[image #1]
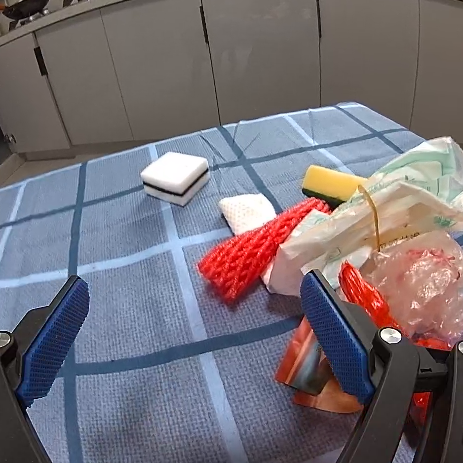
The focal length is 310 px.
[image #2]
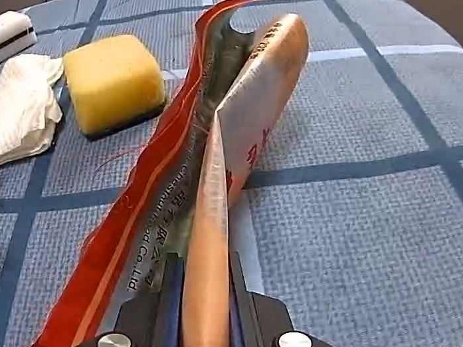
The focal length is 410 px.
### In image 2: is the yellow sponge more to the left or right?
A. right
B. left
B

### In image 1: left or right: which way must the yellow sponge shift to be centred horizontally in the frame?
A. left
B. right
A

